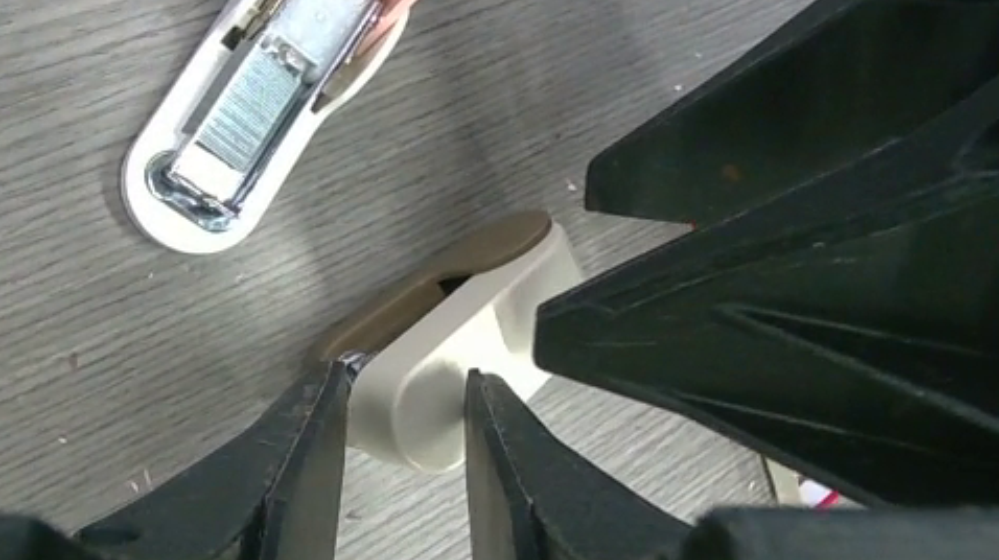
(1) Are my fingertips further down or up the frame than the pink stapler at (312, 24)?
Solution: down
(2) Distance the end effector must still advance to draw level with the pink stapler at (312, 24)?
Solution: 5.4cm
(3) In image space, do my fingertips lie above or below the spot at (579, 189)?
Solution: below
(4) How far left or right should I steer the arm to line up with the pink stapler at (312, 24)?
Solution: 1.7cm to the left
